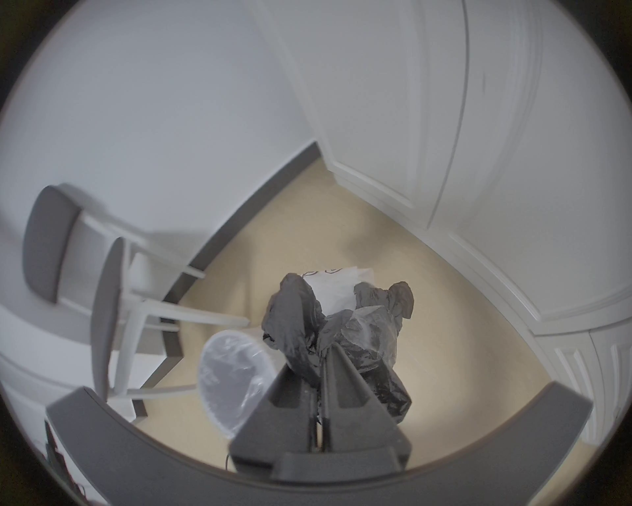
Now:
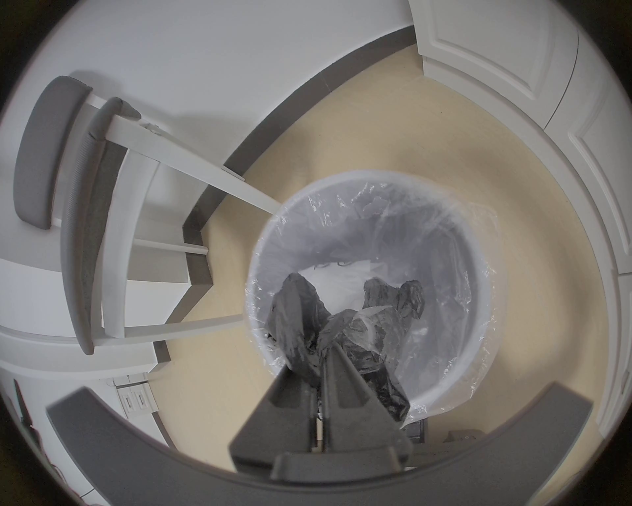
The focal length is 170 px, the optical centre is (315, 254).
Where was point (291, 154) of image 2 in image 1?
[237, 260]
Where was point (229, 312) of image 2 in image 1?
[196, 380]
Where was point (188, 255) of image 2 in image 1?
[163, 332]
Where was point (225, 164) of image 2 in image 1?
[189, 265]
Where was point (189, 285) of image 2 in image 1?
[164, 356]
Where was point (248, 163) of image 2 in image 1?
[207, 262]
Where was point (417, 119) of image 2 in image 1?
[323, 234]
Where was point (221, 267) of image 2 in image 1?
[189, 344]
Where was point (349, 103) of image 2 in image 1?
[278, 217]
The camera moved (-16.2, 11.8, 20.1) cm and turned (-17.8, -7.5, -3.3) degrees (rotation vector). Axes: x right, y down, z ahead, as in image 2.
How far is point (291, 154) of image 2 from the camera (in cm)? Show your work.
Match in image 1: (237, 260)
Lens distortion: too large to triangulate
Depth ~ 51.1 cm
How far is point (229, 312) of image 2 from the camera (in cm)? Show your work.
Match in image 1: (196, 380)
Lens distortion: too large to triangulate
Depth ~ 54.6 cm
